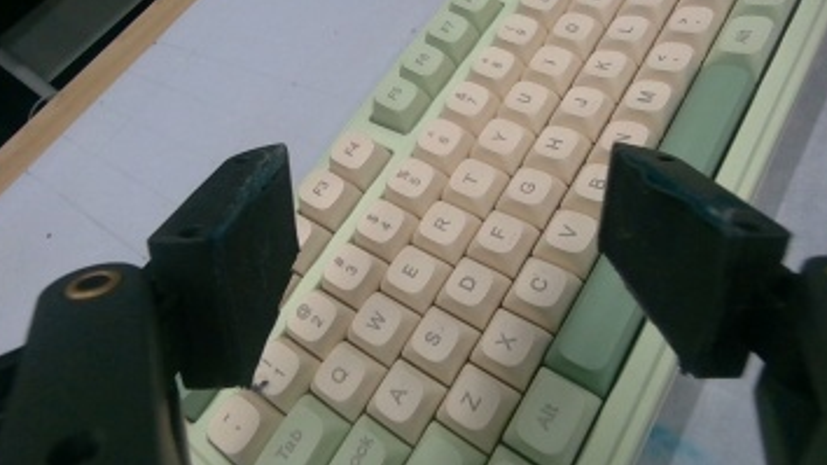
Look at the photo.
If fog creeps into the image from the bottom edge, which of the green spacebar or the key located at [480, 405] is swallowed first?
The key

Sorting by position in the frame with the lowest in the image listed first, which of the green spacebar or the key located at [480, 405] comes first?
The key

